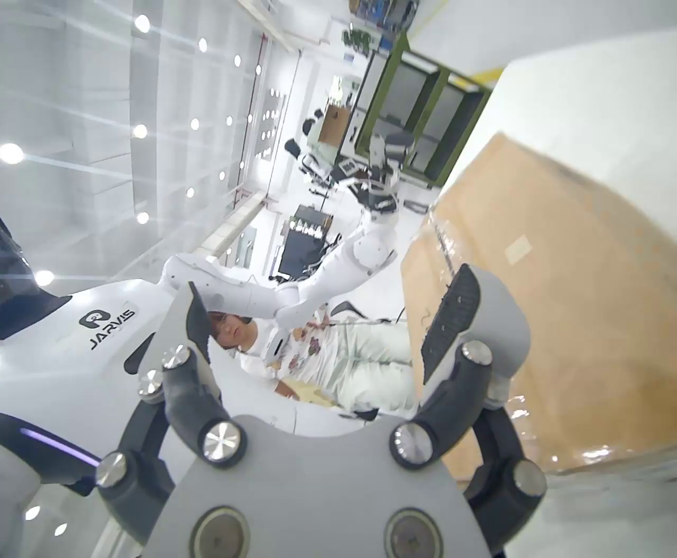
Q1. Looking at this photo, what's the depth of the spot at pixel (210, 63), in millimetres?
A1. 4334mm

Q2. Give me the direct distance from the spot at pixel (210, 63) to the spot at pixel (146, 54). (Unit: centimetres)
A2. 142.2cm

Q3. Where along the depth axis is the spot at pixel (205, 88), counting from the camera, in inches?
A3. 175.0in

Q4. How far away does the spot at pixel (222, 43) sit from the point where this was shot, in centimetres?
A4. 440.8cm

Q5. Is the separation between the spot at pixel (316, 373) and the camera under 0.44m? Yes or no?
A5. No

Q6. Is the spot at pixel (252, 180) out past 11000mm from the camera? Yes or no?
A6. No

